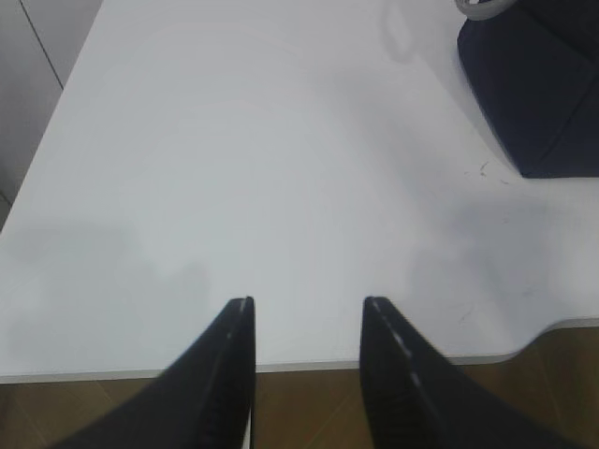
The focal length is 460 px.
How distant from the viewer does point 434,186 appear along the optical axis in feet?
1.367

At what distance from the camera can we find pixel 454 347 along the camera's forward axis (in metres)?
0.323

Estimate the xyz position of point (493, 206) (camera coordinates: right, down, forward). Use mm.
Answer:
(169, -3, 402)

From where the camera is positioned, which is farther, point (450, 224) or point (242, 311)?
point (450, 224)

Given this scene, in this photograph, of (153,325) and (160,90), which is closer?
(153,325)

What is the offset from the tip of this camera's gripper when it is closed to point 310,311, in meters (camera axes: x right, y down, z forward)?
(0.006, 0.043, 0.219)

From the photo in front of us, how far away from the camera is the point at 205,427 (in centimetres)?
6.7

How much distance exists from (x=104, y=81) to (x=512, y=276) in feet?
1.493

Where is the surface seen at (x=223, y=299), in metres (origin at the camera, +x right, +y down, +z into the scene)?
(-0.057, 0.068, 0.345)

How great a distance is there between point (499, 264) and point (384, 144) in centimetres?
15.6

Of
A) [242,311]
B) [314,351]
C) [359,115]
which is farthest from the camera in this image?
[359,115]

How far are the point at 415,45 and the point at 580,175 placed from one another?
0.248 metres

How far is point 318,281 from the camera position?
35.5 cm

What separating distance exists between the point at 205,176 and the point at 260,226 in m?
0.079

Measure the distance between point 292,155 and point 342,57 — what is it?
0.569 feet

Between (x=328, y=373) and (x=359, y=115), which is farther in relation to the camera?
(x=359, y=115)

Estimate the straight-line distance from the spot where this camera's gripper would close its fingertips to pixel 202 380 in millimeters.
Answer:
46

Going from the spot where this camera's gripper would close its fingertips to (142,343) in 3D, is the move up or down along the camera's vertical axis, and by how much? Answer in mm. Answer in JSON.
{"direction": "down", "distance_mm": 63}

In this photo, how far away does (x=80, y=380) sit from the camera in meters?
0.313

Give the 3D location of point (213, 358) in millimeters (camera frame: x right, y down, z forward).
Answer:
(-16, 28, 86)

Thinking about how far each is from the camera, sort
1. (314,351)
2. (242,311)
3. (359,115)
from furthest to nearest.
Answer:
(359,115)
(314,351)
(242,311)

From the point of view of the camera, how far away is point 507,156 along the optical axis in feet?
1.436

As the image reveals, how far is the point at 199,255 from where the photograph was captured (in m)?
0.369

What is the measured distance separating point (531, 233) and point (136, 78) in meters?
0.432

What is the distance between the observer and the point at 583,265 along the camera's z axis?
1.201ft

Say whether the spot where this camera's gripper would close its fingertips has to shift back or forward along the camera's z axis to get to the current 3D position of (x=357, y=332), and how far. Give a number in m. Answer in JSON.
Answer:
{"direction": "forward", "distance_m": 0.208}

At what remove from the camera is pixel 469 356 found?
319 mm
